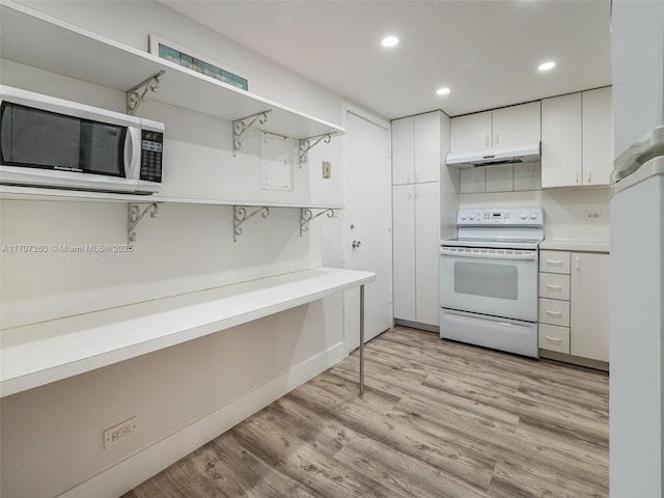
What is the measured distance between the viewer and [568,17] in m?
1.80

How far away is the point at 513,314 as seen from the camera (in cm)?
295

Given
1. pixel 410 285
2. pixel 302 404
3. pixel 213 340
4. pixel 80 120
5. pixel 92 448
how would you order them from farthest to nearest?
pixel 410 285 > pixel 302 404 > pixel 213 340 > pixel 92 448 > pixel 80 120

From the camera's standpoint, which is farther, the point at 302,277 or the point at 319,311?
the point at 319,311

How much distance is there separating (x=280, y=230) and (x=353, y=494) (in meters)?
1.54

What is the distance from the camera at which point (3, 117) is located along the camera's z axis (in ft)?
3.06

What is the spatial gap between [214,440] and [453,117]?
11.9 feet

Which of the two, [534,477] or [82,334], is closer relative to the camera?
[82,334]

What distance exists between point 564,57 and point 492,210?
1554mm

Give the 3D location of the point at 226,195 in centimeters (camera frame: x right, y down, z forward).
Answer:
(-62, -31, 194)

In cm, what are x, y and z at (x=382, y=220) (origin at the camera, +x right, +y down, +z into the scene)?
(53, -30, 351)

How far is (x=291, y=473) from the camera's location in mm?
1613

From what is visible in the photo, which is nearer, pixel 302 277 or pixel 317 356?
pixel 302 277

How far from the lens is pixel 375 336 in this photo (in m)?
3.42

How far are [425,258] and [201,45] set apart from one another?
2.71 metres

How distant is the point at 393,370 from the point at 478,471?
3.64 ft

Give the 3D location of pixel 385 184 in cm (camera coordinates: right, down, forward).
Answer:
(58, -70, 356)

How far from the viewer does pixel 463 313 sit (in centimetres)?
322

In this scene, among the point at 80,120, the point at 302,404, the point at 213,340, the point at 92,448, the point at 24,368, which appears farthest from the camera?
the point at 302,404

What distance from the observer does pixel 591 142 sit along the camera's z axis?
2.85 m

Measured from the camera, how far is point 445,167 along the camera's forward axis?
3.47 m

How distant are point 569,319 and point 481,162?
5.37 ft

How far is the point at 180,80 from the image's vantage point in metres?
1.41
